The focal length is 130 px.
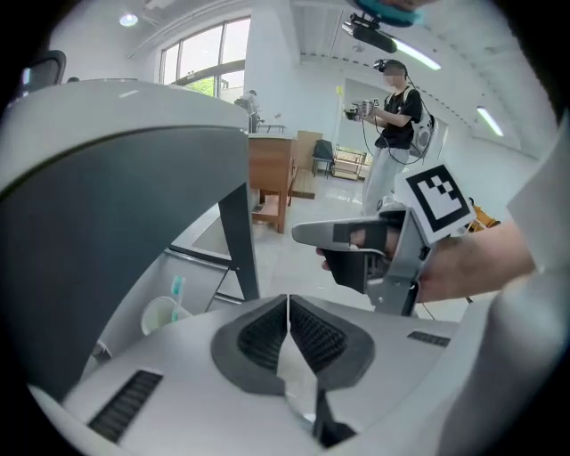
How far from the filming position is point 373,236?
11.7 cm

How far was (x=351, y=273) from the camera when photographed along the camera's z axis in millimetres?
163

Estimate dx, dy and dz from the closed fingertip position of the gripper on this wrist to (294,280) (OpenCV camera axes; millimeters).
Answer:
(62, 281, 731)

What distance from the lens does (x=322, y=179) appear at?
2848 millimetres

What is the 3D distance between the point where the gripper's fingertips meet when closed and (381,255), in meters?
0.10

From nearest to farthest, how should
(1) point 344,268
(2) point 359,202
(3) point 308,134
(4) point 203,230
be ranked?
1. (1) point 344,268
2. (4) point 203,230
3. (2) point 359,202
4. (3) point 308,134

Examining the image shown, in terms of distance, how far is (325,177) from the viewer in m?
3.00

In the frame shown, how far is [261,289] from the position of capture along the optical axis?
0.77 m

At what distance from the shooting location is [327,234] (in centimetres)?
13.9

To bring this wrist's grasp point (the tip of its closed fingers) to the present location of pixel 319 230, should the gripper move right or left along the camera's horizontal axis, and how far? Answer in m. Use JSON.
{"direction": "right", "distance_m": 0.031}

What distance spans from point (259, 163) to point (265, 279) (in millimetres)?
774

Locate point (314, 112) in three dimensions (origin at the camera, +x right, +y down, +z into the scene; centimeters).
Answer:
(72.1, -270.9, 249.6)

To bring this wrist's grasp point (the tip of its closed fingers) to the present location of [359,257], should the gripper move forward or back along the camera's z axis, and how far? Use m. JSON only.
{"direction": "forward", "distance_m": 0.041}

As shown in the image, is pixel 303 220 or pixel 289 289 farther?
pixel 303 220

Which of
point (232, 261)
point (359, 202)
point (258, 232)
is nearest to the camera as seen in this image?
point (232, 261)

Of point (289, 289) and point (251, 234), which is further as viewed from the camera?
point (289, 289)

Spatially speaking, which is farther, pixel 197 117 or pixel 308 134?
pixel 308 134

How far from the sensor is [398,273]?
9.0 centimetres

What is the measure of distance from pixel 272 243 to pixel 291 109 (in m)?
3.23

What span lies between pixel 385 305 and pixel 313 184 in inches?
91.11

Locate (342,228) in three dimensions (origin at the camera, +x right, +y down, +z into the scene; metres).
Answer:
(0.059, -0.001, 0.128)

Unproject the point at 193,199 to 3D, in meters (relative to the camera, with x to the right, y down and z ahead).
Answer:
(-0.084, -0.029, 0.111)

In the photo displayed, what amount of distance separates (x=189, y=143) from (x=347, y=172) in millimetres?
3838

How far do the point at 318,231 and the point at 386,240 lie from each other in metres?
0.07

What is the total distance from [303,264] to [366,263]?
2.731 ft

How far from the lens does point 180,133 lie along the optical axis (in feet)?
0.24

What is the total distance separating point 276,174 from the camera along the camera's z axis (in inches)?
34.96
